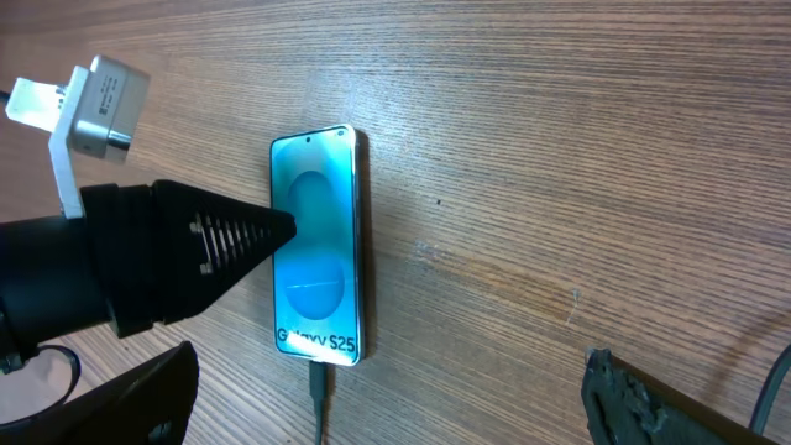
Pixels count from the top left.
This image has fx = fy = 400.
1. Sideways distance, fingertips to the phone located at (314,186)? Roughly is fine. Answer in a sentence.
The left/right gap between the gripper fingers and the phone located at (314,186) measures 5 cm left.
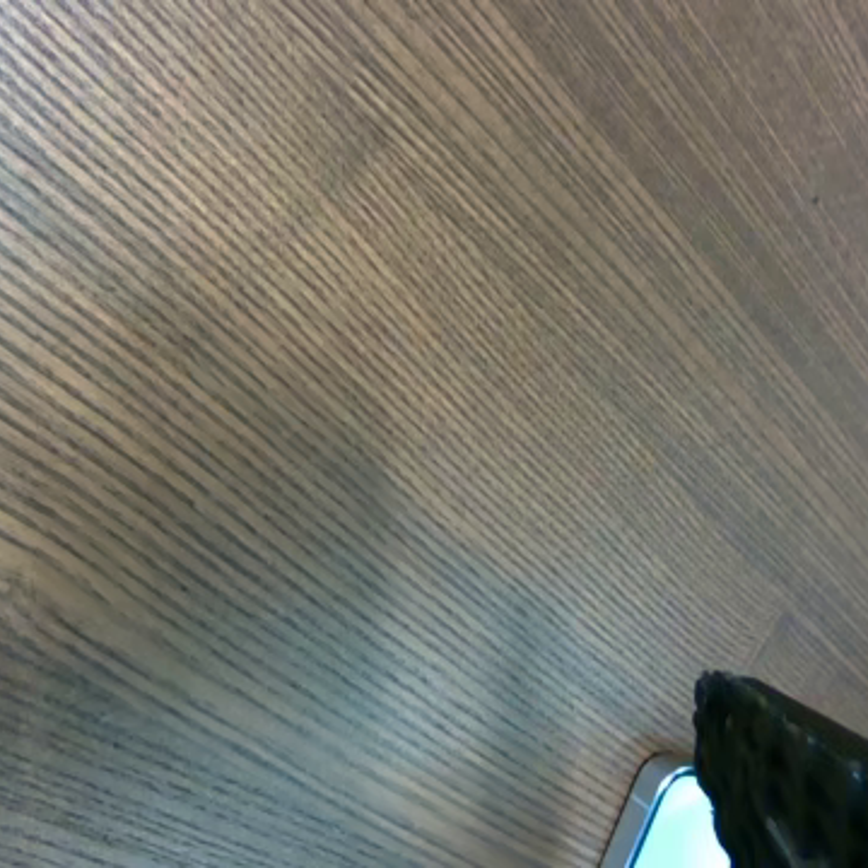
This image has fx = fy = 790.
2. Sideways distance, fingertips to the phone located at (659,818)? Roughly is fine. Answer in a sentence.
The left/right gap between the gripper fingers and the phone located at (659,818) measures 8 cm right.
